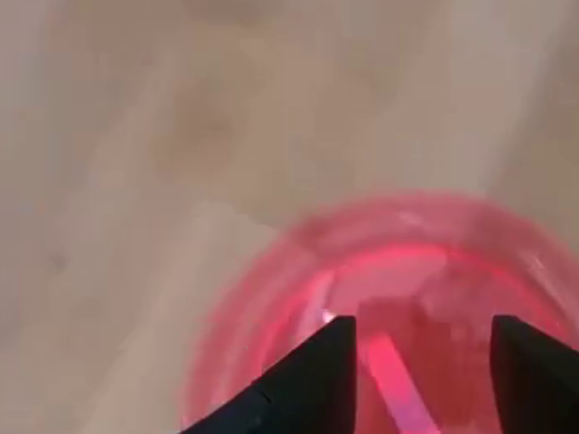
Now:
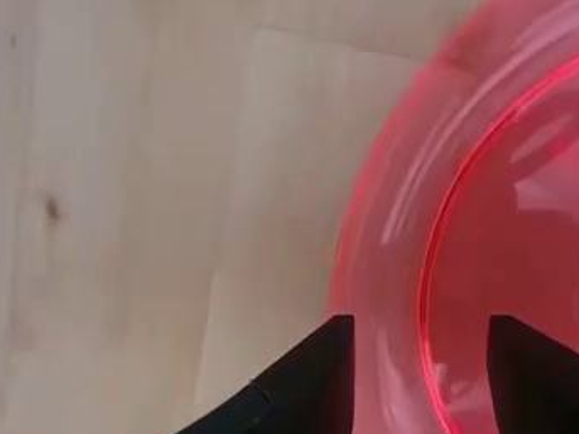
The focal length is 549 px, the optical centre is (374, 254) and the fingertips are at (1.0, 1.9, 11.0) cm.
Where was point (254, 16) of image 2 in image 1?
[210, 191]
